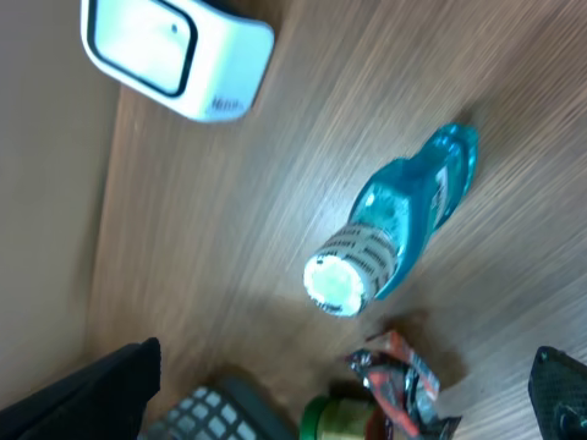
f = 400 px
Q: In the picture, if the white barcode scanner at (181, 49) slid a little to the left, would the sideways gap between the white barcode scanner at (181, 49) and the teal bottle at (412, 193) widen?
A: Yes
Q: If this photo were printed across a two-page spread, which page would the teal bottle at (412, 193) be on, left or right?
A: Right
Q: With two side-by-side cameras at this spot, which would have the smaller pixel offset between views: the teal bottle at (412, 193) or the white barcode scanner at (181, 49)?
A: The white barcode scanner
